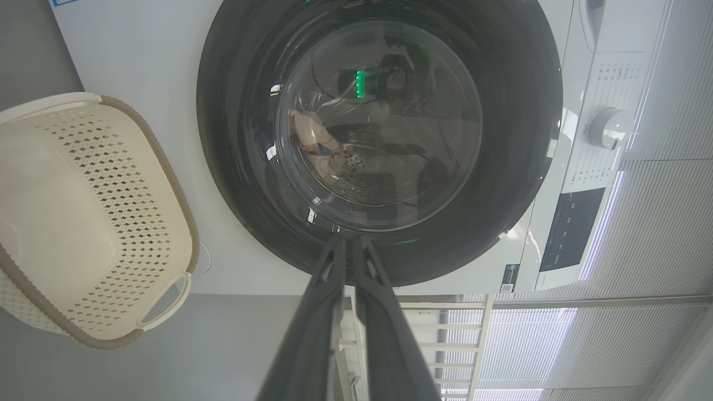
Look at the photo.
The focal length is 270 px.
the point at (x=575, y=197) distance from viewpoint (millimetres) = 422
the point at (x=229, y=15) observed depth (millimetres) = 309
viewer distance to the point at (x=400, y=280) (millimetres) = 456
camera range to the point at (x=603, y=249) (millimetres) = 665
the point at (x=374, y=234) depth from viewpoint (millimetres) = 450
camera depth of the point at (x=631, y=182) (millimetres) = 574
